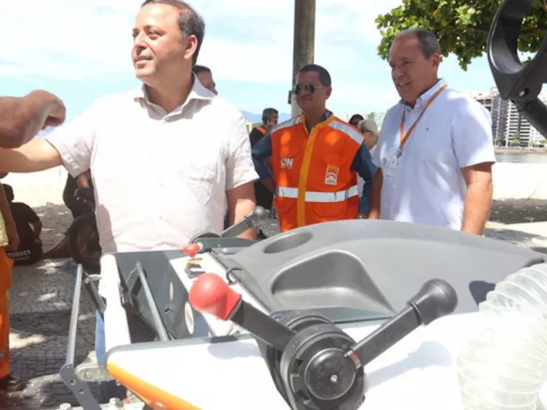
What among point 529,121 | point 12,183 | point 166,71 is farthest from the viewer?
point 12,183

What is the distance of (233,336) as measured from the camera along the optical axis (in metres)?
1.13

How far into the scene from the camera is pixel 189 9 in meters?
2.49

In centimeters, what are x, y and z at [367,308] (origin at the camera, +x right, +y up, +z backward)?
(21, -24, -137)

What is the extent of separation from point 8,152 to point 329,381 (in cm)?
175

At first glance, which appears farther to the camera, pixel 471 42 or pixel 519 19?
pixel 471 42

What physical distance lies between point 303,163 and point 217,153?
1621 mm

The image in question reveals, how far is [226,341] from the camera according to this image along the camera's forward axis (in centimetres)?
111

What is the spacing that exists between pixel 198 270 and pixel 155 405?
0.59 m

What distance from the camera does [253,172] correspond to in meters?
2.72

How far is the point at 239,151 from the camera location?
266 centimetres

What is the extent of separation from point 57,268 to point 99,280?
17.4 ft

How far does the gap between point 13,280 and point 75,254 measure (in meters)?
0.72

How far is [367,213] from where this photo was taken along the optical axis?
4.10 m

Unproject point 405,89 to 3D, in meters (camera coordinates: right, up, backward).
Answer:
(0.74, 0.65, -3.43)

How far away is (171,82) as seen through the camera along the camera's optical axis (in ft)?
8.10

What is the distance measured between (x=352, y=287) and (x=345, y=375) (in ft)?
1.87

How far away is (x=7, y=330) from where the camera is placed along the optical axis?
358cm

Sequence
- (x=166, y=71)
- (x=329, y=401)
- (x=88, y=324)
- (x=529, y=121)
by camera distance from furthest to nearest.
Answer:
(x=88, y=324) > (x=166, y=71) > (x=529, y=121) > (x=329, y=401)

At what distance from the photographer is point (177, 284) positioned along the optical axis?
156cm

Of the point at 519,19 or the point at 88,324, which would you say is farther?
the point at 88,324

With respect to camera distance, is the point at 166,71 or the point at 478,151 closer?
the point at 166,71

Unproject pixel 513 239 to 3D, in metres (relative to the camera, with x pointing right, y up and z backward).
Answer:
(3.78, -0.56, -9.51)
